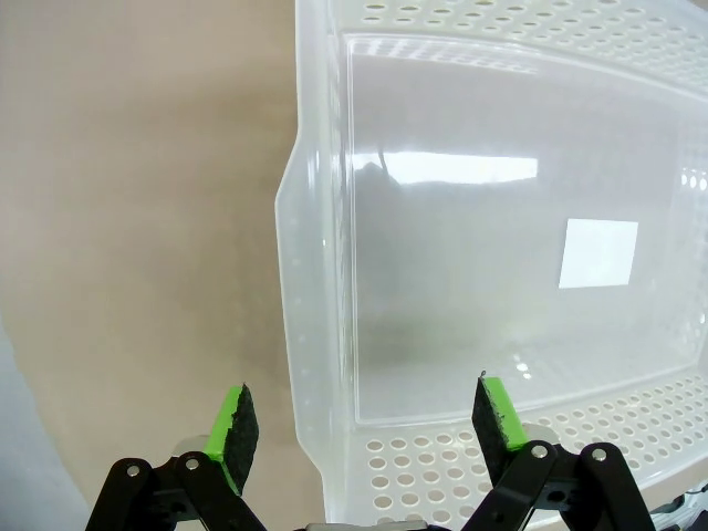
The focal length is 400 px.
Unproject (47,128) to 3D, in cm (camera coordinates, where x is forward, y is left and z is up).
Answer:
(14.2, 14.5, 6.8)

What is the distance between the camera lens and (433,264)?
0.176m

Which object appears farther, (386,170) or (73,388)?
(73,388)

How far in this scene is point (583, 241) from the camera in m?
0.177

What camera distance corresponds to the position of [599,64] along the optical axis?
0.489 ft

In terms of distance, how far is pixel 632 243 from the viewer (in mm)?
180

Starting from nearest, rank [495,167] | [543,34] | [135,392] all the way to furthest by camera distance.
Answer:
1. [543,34]
2. [495,167]
3. [135,392]

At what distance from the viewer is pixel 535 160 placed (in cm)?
16.3

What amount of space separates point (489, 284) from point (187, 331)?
0.144 metres

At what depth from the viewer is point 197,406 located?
192 millimetres

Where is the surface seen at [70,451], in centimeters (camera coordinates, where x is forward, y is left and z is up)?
(20.1, 19.0, -12.1)

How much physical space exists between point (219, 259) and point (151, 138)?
6.1 centimetres

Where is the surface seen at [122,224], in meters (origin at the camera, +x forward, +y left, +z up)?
(0.160, 0.105, 0.021)

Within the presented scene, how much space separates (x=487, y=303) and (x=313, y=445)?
11.1 cm

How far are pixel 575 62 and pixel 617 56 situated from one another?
0.87 inches

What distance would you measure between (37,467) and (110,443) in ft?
0.324

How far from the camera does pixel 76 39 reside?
5.10 inches

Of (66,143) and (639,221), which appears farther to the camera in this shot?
(639,221)

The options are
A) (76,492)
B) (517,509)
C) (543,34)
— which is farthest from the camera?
(76,492)

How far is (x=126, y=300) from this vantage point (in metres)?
0.171

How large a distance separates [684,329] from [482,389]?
0.644 feet

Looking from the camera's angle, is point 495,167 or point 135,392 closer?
point 495,167

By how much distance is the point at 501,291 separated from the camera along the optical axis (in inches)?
7.18
